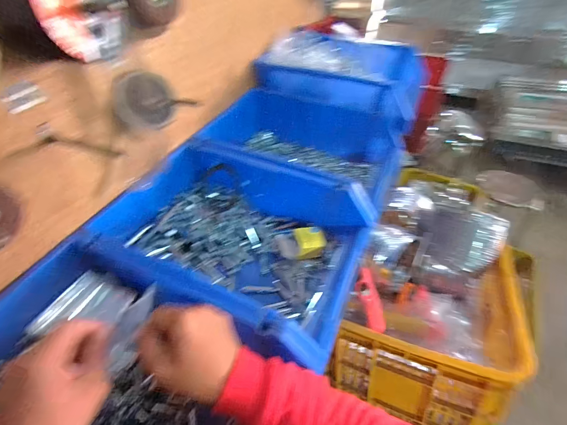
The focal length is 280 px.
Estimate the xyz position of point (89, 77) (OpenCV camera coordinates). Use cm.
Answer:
(-28.0, -19.6, 41.1)

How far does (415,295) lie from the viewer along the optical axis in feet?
2.26

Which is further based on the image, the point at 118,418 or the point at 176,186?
the point at 176,186

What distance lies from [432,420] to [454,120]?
5.744 feet

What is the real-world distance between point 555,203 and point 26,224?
2656 millimetres

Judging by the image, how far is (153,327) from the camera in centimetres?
31.0

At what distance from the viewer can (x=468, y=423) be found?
0.53 metres

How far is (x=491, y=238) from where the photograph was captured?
655mm

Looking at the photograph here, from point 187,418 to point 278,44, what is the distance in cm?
91.7

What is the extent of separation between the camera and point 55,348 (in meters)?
0.26

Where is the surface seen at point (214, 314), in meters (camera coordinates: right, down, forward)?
(-0.081, 0.120, 0.333)

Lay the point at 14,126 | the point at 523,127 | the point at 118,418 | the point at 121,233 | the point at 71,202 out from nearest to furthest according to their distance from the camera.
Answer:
the point at 14,126, the point at 118,418, the point at 71,202, the point at 121,233, the point at 523,127

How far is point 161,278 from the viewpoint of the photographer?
21.84 inches

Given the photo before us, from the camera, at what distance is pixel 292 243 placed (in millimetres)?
591

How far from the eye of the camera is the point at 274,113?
80.4 cm

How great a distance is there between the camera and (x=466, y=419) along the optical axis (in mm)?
529

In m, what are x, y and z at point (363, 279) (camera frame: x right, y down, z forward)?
(0.199, 0.167, 0.704)

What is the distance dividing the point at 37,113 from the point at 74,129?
50 mm

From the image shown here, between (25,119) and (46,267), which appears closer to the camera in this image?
(25,119)

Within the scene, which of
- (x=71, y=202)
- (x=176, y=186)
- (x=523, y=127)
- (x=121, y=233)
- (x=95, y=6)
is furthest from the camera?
(x=523, y=127)

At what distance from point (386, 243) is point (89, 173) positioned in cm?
63.9

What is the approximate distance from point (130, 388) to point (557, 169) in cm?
260.8

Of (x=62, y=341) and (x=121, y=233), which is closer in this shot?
(x=62, y=341)
